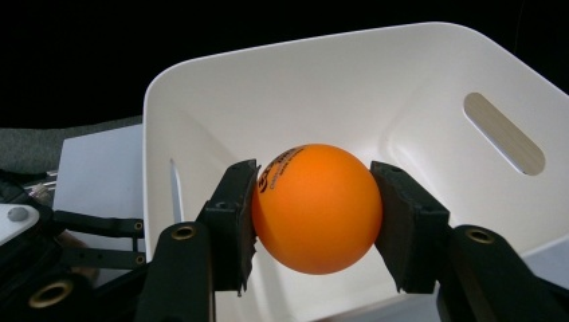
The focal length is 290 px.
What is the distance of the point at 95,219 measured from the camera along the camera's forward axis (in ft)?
0.606

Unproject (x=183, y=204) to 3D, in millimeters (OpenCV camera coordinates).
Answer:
(-72, 32, 209)

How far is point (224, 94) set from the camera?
9.15 inches

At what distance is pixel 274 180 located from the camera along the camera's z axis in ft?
0.282

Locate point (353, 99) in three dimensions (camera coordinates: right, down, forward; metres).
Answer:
(0.068, -0.059, 0.284)

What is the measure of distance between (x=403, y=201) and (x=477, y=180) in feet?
0.760

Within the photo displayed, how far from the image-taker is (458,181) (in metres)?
0.278

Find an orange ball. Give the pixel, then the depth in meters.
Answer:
(317, 205), 0.080 meters

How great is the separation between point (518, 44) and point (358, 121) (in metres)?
1.153

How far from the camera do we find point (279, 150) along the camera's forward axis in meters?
0.308

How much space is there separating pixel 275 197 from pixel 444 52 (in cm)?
24.8

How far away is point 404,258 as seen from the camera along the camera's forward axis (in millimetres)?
75

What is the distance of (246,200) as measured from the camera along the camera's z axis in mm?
81

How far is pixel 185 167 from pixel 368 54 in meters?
0.177

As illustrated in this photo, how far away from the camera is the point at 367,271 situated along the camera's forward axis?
10.28 inches

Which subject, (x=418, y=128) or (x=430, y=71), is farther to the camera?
(x=418, y=128)

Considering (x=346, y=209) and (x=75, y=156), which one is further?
(x=75, y=156)

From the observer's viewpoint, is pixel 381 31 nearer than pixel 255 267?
Yes
